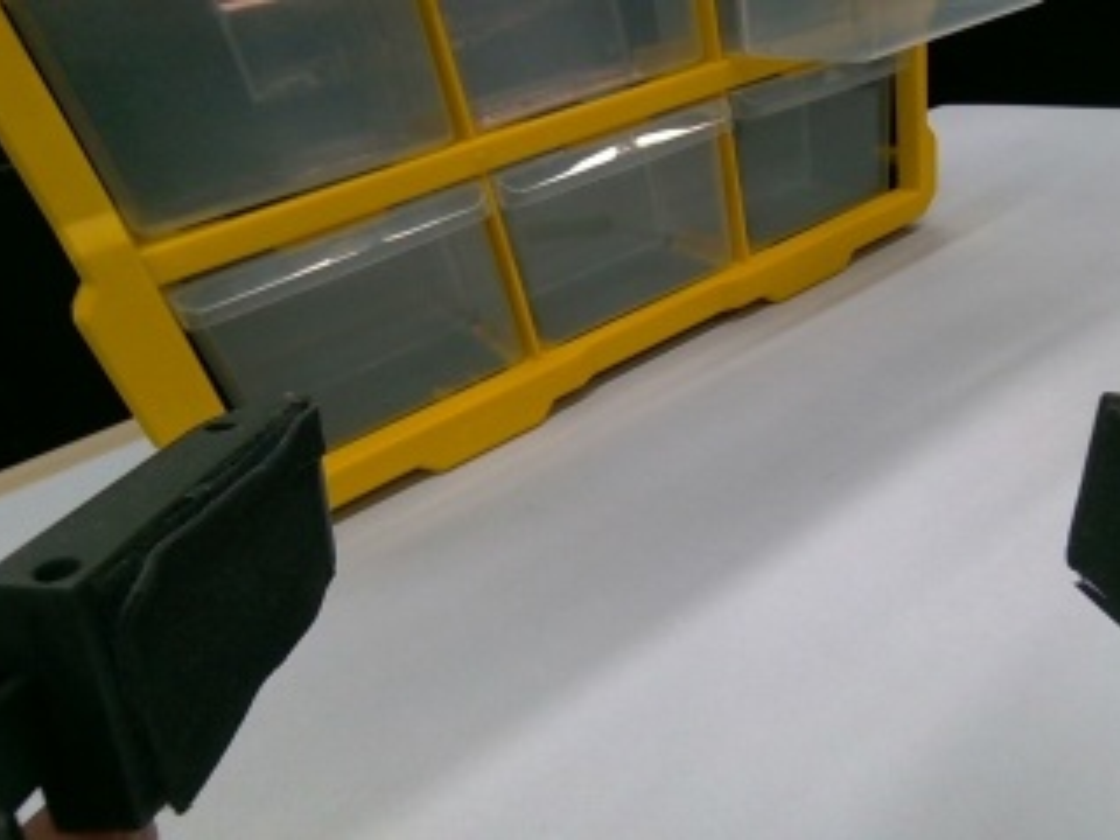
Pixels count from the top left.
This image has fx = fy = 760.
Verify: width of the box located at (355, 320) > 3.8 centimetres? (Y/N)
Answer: Y
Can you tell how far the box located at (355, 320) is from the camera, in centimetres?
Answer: About 28.9 centimetres.
